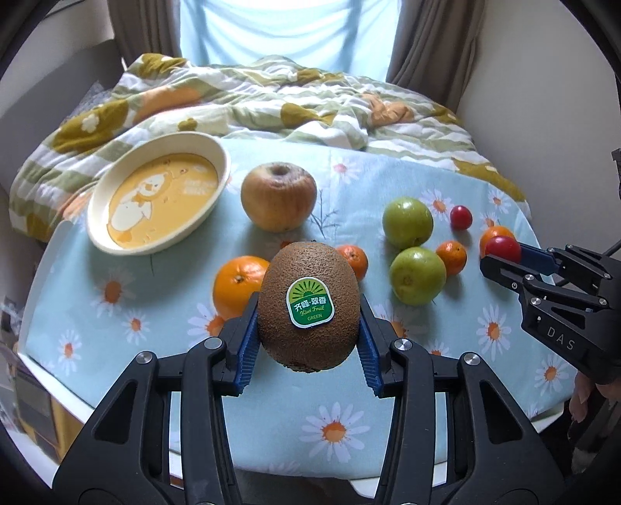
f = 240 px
Q: On which side should I place a label so it sits over the tomato at (503, 249), right or left?
A: right
Q: Suppose the wrinkled apple at (278, 196) is moved to where the tomato at (503, 249) now sits. Which way does it go in the image, left or right?
A: right
Q: If y counts upward from the bottom of the image, does max(y of the wrinkled apple at (278, 196), y of the brown kiwi at (309, 307)) equal the y of the wrinkled apple at (278, 196)?
A: yes
